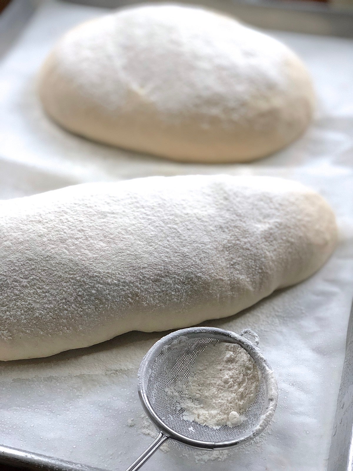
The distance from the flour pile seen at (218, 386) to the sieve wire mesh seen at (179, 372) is two centimetres.
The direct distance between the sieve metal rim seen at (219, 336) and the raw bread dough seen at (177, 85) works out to twenty-three centimetres.
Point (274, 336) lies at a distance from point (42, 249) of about fifteen centimetres.
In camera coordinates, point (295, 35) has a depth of seventy-one centimetres.
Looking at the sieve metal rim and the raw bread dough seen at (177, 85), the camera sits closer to the sieve metal rim.
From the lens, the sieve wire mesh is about forty centimetres away.
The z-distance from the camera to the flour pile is thirty-nine centimetres.
